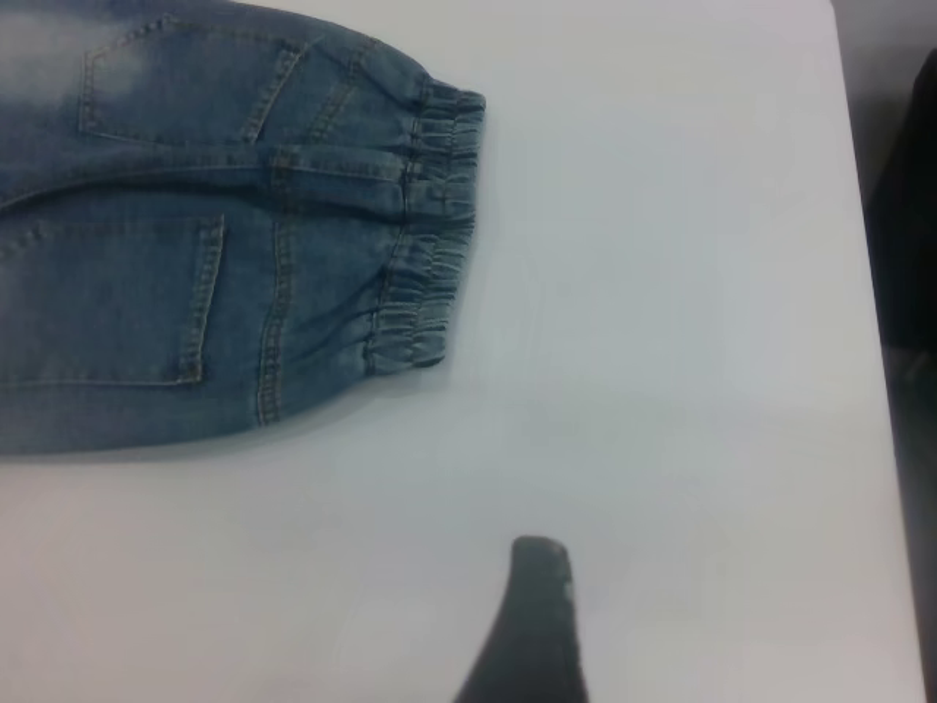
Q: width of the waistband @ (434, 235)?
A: 39 mm
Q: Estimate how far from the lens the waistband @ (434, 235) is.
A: 507 mm
